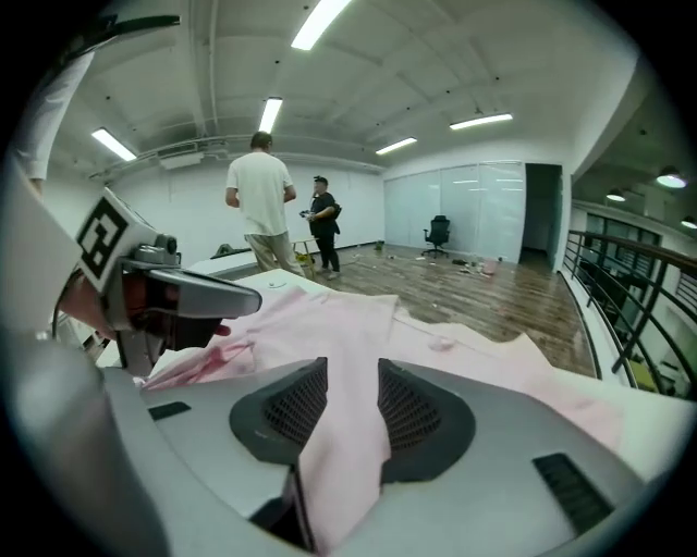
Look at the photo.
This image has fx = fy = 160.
For this image, determine the depth of pixel column 205, row 227.
(A) 3.12m
(B) 1.60m

(A)

Which object has the greater depth, pixel column 352, row 193 or pixel column 431, row 203?
(A) pixel column 431, row 203
(B) pixel column 352, row 193

(B)

the depth at pixel column 433, row 224?
(A) 5.41m
(B) 3.55m

(B)

